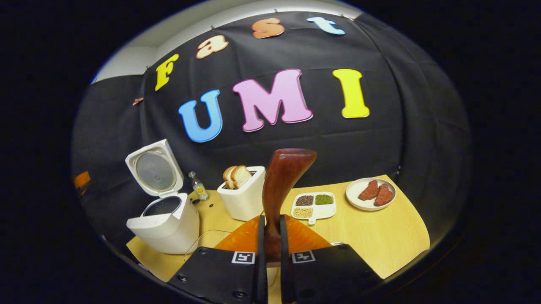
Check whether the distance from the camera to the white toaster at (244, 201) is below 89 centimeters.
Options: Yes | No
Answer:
Yes
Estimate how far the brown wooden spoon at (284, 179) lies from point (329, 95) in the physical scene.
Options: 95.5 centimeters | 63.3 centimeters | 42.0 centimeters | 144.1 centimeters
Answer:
63.3 centimeters
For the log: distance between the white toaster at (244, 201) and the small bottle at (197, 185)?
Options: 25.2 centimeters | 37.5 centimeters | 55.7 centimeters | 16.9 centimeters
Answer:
37.5 centimeters
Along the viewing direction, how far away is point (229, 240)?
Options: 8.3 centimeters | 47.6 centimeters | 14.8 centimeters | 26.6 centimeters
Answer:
8.3 centimeters
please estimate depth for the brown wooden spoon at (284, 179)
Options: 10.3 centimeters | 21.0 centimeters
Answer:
10.3 centimeters
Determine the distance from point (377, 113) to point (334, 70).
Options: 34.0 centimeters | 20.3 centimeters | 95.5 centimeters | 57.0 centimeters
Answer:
34.0 centimeters
